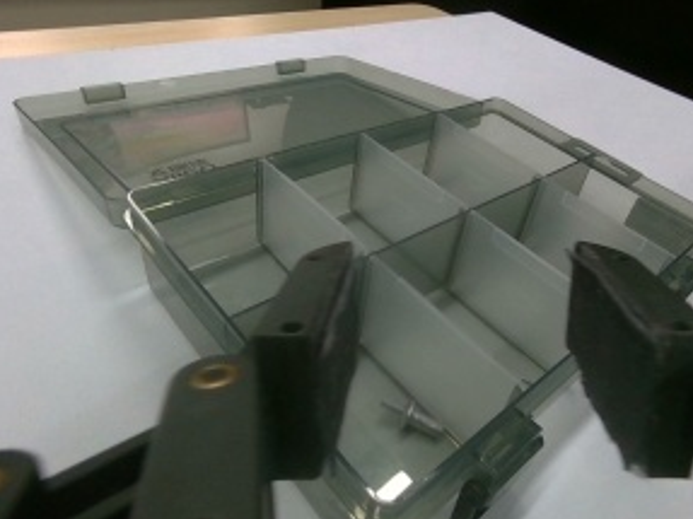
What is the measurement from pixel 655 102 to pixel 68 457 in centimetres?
46.9

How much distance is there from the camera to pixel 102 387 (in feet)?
0.554

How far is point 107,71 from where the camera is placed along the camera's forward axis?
339mm

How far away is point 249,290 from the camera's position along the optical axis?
203 millimetres

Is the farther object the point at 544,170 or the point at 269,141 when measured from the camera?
the point at 269,141

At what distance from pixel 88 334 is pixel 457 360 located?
0.121m

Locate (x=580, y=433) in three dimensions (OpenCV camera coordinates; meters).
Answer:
(0.079, 0.059, 0.168)

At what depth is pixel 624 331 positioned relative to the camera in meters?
0.075

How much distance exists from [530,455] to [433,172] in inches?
6.47

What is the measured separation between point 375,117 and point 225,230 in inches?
5.69

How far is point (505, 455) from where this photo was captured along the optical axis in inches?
4.87

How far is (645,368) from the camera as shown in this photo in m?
0.068

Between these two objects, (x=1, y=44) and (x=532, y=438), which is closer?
(x=532, y=438)

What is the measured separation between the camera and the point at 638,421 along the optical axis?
71mm

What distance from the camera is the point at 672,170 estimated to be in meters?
0.324

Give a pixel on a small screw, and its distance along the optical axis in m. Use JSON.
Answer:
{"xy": [414, 418], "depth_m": 0.165}

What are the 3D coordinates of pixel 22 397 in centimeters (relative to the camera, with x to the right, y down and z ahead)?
(-9.3, 4.0, 16.5)

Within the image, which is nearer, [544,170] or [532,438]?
[532,438]
